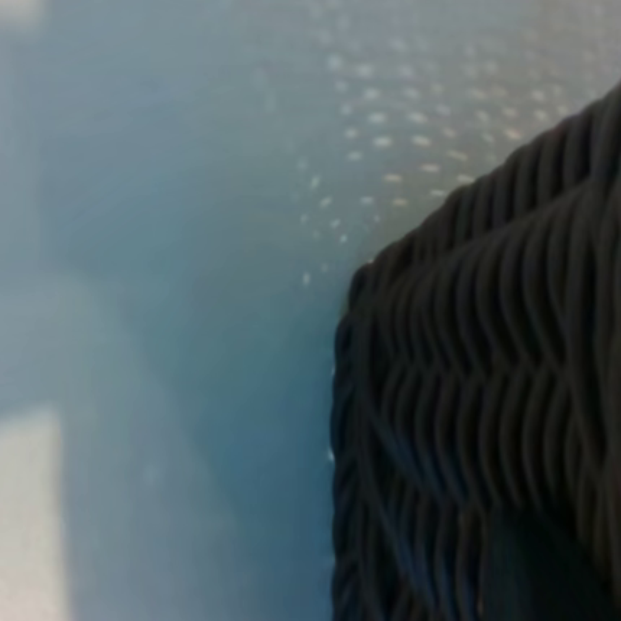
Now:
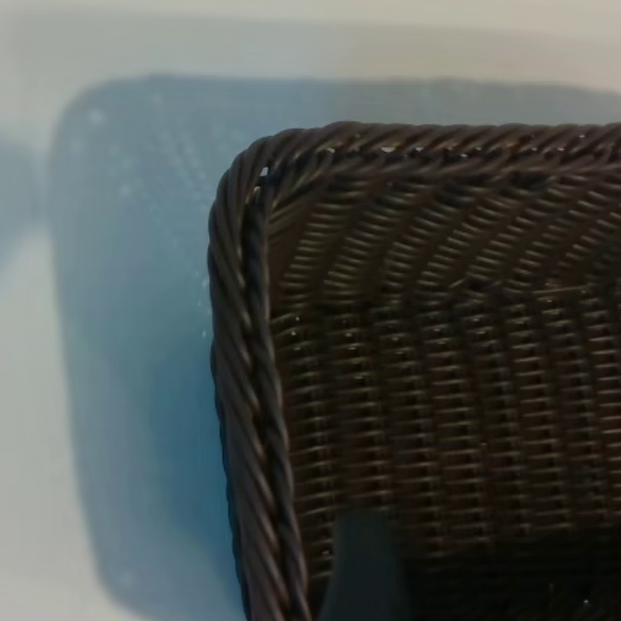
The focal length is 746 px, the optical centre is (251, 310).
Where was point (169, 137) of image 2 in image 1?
out of view
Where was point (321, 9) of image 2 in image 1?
out of view
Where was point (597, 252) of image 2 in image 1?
out of view
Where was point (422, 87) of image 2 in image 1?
out of view
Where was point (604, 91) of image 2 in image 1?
out of view
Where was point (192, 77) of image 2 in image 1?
out of view
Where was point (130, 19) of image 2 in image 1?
out of view
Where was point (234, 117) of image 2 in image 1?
out of view
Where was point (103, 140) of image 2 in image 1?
out of view
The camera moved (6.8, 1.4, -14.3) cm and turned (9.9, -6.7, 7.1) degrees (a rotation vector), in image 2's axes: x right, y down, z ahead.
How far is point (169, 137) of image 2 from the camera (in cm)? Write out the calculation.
Same point in image 1: out of view, so can't triangulate
Depth ≈ 30.2 cm
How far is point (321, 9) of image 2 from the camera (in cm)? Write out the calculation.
Same point in image 1: out of view, so can't triangulate
Depth ≈ 32.6 cm
